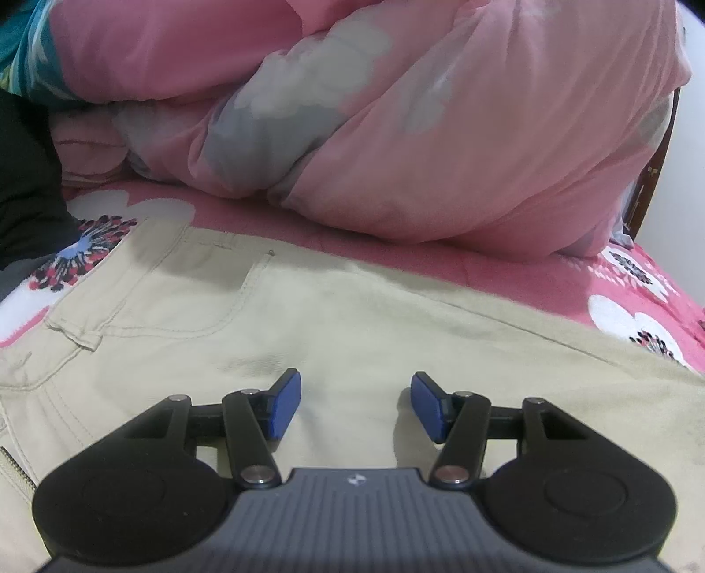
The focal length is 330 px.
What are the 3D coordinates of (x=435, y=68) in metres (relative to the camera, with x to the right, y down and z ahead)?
(0.049, -0.139, 0.157)

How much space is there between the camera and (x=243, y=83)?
0.218 m

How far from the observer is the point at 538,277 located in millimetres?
327

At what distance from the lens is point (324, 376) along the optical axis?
161 millimetres

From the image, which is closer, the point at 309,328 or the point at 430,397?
the point at 430,397

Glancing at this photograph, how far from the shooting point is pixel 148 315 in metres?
0.163

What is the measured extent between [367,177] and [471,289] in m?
0.119

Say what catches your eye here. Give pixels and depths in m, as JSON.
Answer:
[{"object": "bunched pink duvet", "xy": [441, 132], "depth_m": 0.180}]

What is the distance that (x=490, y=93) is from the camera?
0.154 meters

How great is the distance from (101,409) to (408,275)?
8.86 inches

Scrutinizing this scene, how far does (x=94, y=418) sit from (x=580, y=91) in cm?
33.0

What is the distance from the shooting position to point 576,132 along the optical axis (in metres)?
0.172

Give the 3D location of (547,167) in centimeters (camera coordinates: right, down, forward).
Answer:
(14.4, -9.9, 20.0)

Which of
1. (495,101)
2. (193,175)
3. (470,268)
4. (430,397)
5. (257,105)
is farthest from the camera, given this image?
(470,268)

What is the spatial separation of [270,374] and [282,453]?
0.044 meters

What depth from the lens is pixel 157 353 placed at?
0.473ft

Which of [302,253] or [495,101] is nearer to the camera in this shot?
[495,101]

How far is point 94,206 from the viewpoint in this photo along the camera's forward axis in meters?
0.275
